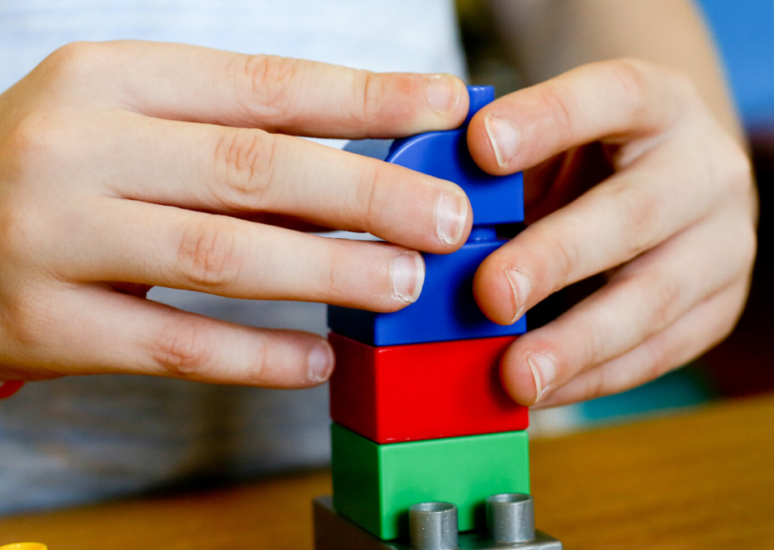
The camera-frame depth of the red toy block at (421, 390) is 0.226 m.
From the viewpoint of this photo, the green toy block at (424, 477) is 0.227 m away.
